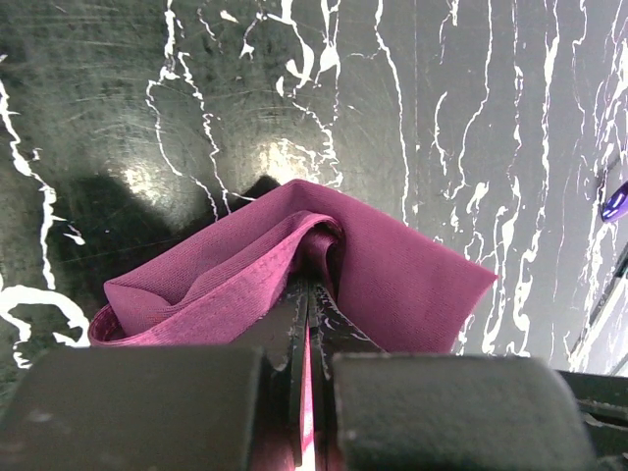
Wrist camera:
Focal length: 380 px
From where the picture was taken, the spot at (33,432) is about 29 mm away.
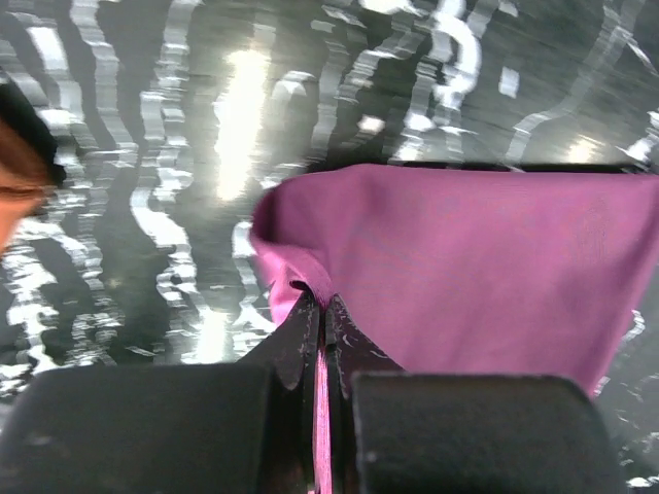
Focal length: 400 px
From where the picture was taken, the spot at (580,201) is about 185 mm away.
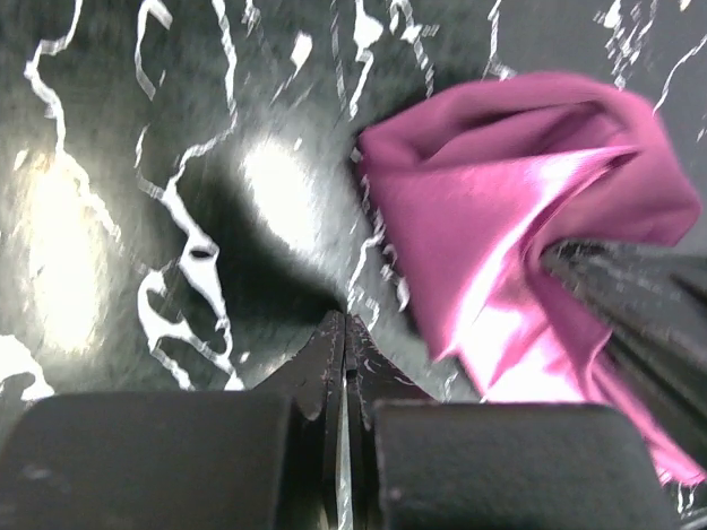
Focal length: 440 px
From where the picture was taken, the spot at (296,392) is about 81 mm away.
